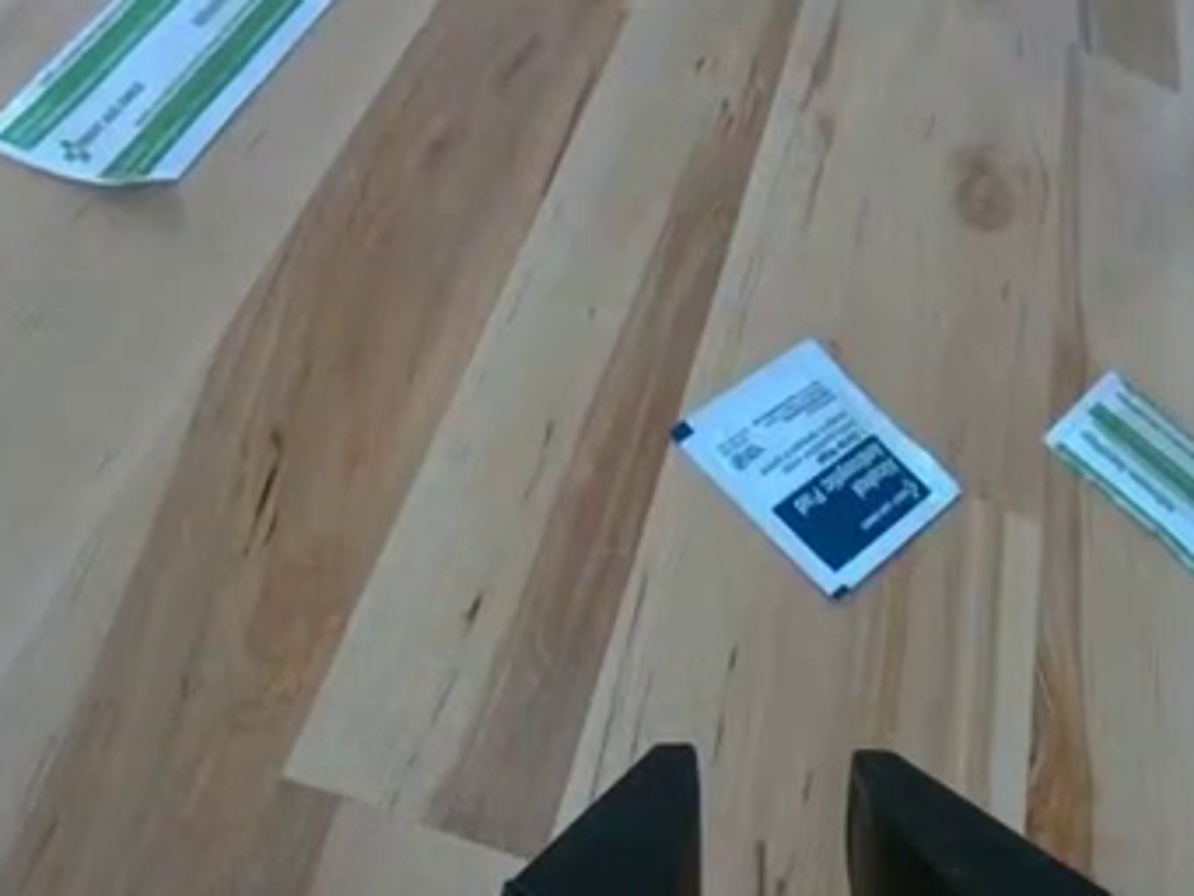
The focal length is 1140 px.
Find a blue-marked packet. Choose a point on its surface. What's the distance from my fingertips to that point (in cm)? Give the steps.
Where the fingertips would meet: at (795, 810), depth ≈ 11.0 cm
Blue-marked packet: at (796, 446), depth ≈ 24.8 cm
Forward = object depth - fingertip depth = 24.8 - 11.0 = 13.8 cm
Right of the fingertips ≈ 1.3 cm
Down from the fingertips ≈ -5.5 cm
Total distance = sqrt(forward^2 + right^2 + down^2) = sqrt(13.8^2 + 1.3^2 + (-5.5)^2) = 14.9 cm
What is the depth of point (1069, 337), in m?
0.298
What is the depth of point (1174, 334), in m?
0.314
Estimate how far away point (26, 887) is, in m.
0.160
